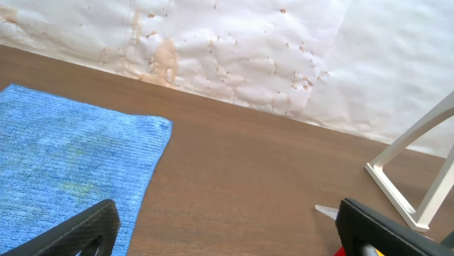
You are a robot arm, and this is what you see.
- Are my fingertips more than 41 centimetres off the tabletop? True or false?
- false
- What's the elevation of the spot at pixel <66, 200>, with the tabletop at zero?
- Its height is 0.0 centimetres.
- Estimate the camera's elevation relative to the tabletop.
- It's 24.9 centimetres up.
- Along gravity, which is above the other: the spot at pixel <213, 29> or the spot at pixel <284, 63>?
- It's the spot at pixel <213, 29>.
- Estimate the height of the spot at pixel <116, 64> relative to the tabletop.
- It's 2.1 centimetres up.
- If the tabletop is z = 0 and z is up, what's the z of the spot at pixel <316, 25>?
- It's 24.2 centimetres up.
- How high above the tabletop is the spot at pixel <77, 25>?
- It's 9.1 centimetres up.
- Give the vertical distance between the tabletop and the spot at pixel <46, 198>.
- Its height is 0.0 centimetres.
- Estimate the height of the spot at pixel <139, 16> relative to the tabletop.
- Its height is 14.9 centimetres.
